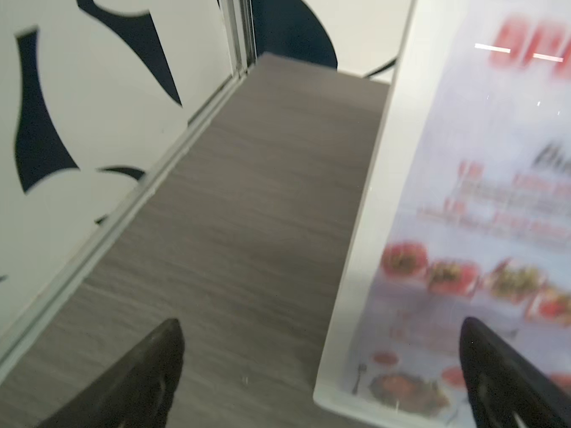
What distance is the white dim sum menu at (551, 232) from the robot's fingertips? I need it in meters.
0.081 meters.
